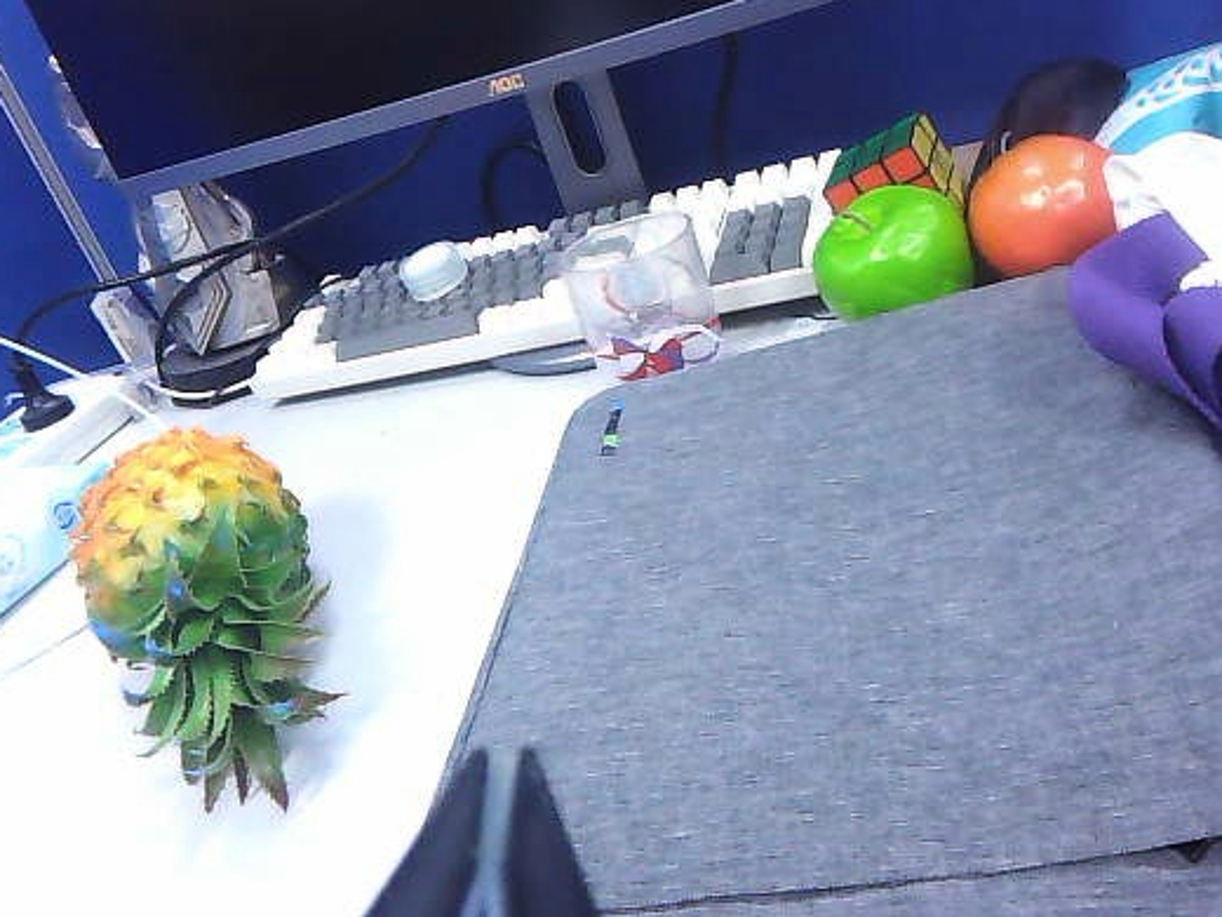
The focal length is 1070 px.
How far should the jaws open to grab the green apple? Use a full sentence.
A grasp on the green apple requires a jaw opening of about 76 mm.
Depth of the green apple from the viewer? Use a full sentence.
In this image, the depth of the green apple is roughly 535 mm.
Tell me the distance between the camera and the pineapple. Use a full sentence.
The distance from the camera to the pineapple is 437 mm.
